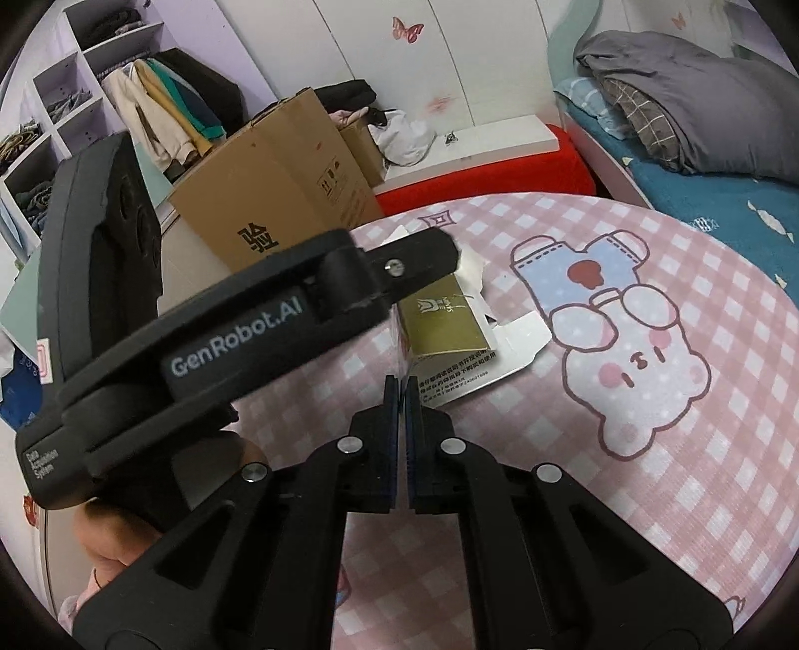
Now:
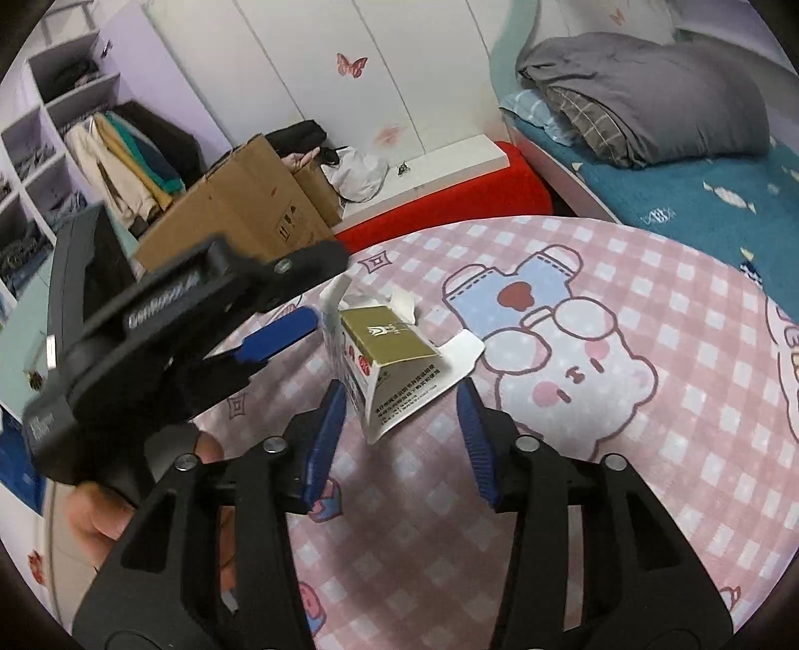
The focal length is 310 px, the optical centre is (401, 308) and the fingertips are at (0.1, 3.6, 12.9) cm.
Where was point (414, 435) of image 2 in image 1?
[475, 402]
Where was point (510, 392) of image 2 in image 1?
[577, 368]
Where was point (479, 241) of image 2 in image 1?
[548, 214]
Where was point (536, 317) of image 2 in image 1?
[605, 298]
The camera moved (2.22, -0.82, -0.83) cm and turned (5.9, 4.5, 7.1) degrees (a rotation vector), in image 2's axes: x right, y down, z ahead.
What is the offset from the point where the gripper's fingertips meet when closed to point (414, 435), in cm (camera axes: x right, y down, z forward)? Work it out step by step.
Same point in image 1: (475, 402)
Lens distortion: small
Without the rotation = (475, 402) rotated by (-5.9, -4.5, -7.1) degrees = (465, 427)
Shift in x = 465 - 414 = 51 px
Pixels from centre = 465 - 401 = 64 px
Depth = (focal length * move right - pixels from centre * move ahead) / shift = (310 * 2.22 - 64 * (-0.83)) / 51 = (688.2 - (-53.12)) / 51 = 741.32 / 51 = 14.5 cm
Right of the camera ≈ 0.6 cm
Down from the camera ≈ 6.4 cm
Offset = (right, down, depth) - fingertips = (0.6, 6.4, 14.5) - (0.1, 3.6, 12.9) = (0.5, 2.8, 1.6) cm
Between the fingers? no
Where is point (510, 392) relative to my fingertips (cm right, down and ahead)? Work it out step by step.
Same point in image 1: (577, 368)
Lens distortion: too large to triangulate
Depth ≈ 13.0 cm
Right of the camera ≈ 4.9 cm
Down from the camera ≈ 3.8 cm
Offset = (right, down, depth) - fingertips = (4.9, 3.8, 13.0) - (0.1, 3.6, 12.9) = (4.8, 0.2, 0.1) cm
Between the fingers? maybe
